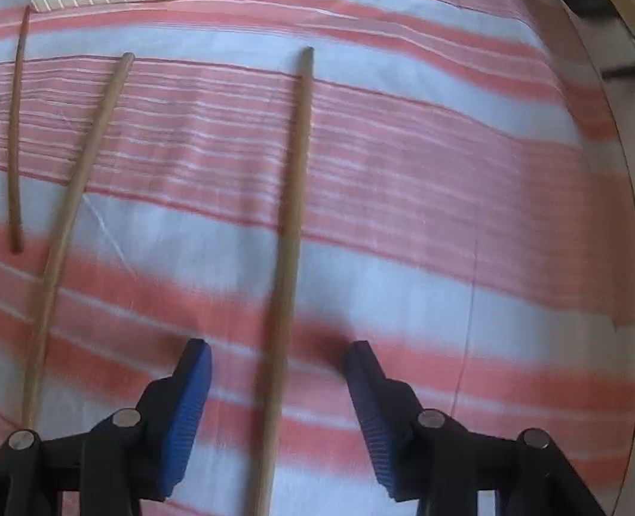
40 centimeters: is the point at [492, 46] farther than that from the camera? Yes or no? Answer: no
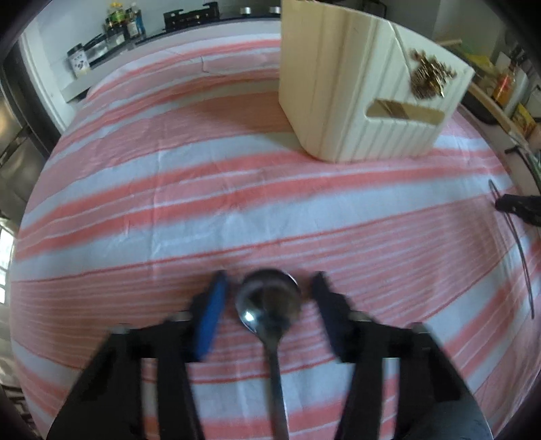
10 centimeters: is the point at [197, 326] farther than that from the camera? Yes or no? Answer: no
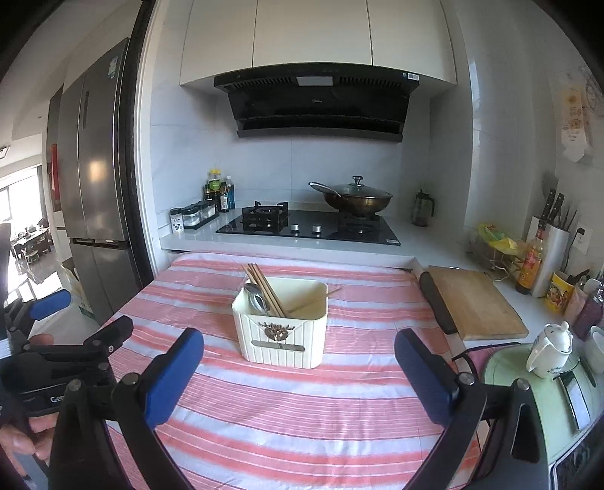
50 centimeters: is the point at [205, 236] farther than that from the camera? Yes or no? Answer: yes
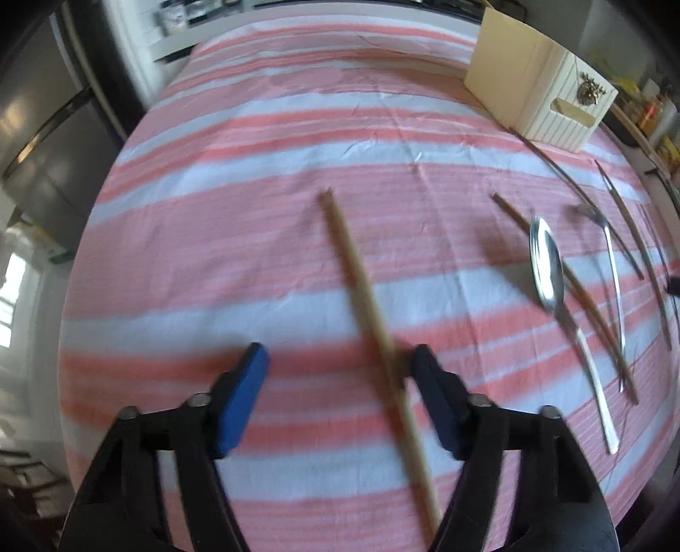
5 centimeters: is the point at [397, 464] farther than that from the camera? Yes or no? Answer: yes
